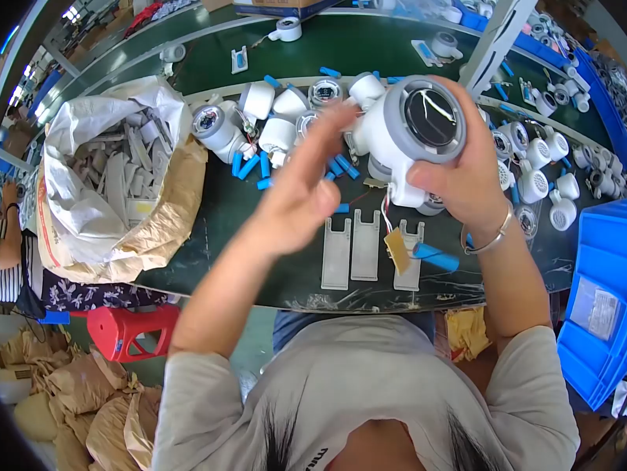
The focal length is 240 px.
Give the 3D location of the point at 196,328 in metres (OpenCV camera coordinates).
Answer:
(-0.131, 0.103, 0.232)

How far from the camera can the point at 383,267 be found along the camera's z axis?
0.355m

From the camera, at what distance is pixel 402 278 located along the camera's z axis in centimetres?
34.6

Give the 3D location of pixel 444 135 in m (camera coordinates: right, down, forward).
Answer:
(0.080, -0.061, 0.123)

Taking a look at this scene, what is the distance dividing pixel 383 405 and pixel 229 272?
18.9 cm

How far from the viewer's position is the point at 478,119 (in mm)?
127

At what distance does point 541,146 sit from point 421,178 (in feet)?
1.559

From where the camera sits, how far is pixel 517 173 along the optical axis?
33.4cm

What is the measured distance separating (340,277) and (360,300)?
4.6 cm

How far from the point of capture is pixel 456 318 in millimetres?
854

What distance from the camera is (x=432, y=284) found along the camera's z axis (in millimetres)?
342

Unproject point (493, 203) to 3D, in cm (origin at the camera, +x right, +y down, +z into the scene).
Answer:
(13.5, -2.3, 14.3)

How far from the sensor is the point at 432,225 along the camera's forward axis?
34.6 cm

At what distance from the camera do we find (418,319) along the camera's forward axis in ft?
1.546

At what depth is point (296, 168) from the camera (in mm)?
171
